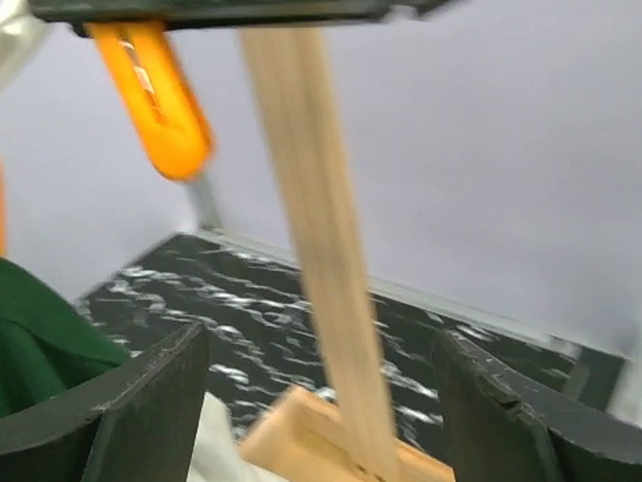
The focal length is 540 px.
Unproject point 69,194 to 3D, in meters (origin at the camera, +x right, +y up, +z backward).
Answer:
(-0.372, 0.069, -0.804)

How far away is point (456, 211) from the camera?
0.648 m

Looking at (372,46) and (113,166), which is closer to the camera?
(372,46)

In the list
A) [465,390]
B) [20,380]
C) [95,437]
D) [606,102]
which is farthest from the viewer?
[606,102]

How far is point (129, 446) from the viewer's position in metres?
0.090

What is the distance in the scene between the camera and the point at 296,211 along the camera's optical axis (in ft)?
1.098

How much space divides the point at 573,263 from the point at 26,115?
71.9 cm

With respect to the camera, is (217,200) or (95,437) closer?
(95,437)

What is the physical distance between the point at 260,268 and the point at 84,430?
769 mm

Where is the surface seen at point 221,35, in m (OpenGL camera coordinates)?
(-0.133, 0.275, -0.740)

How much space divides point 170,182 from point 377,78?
0.471m

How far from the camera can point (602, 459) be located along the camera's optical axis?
0.063m

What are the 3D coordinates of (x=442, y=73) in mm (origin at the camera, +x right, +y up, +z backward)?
(126, 173, -569)

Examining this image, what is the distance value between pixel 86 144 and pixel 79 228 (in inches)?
5.03

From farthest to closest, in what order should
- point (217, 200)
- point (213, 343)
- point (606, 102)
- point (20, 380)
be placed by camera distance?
point (217, 200), point (213, 343), point (606, 102), point (20, 380)

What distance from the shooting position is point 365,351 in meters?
0.374

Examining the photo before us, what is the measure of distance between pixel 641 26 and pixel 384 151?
0.292 meters

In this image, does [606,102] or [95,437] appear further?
[606,102]

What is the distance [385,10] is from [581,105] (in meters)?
0.454

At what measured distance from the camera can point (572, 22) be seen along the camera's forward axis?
47.6 centimetres

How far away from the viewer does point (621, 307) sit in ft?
1.943

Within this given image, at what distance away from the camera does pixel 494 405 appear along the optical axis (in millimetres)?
99

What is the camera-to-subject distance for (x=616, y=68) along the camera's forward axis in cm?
47.5
